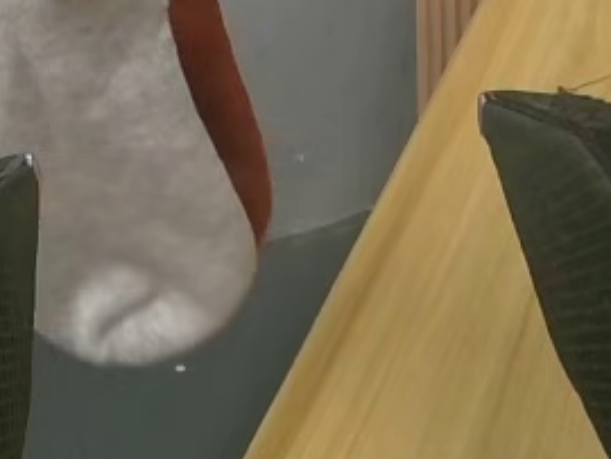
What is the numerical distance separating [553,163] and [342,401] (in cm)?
23.1

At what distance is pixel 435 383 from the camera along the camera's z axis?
313 mm

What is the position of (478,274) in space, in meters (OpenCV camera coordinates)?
(0.062, 0.015, 0.337)

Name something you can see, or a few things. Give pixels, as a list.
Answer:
- grey socks (39, 111)

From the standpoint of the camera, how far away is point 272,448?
30.2 centimetres

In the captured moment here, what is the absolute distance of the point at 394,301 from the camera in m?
0.334

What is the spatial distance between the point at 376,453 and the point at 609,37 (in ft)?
0.761

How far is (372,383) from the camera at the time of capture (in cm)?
31.6

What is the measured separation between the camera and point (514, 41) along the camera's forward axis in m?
0.421

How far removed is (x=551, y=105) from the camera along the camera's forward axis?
0.317 ft

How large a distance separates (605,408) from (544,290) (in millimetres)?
16

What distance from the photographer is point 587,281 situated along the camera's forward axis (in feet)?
0.282

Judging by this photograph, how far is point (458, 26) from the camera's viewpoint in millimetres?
490

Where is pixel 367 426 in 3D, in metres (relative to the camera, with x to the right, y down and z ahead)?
(0.019, 0.063, 0.306)
